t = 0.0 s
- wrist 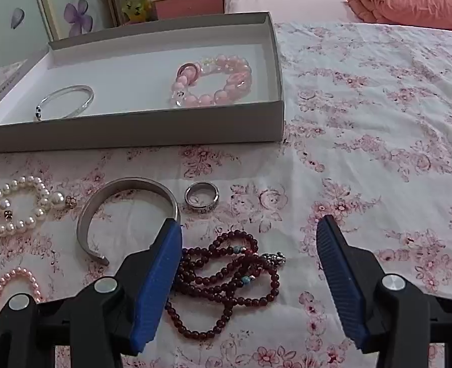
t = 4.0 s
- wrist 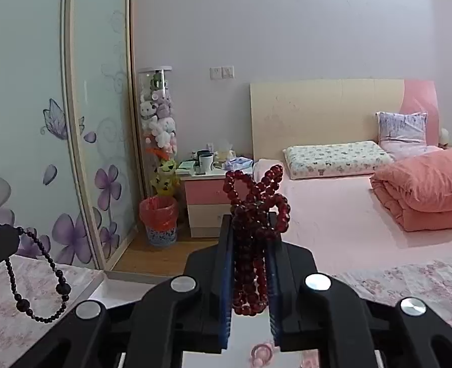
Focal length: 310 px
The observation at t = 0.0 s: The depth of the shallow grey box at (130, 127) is 0.219m.
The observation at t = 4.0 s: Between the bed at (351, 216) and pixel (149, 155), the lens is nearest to the bed at (351, 216).
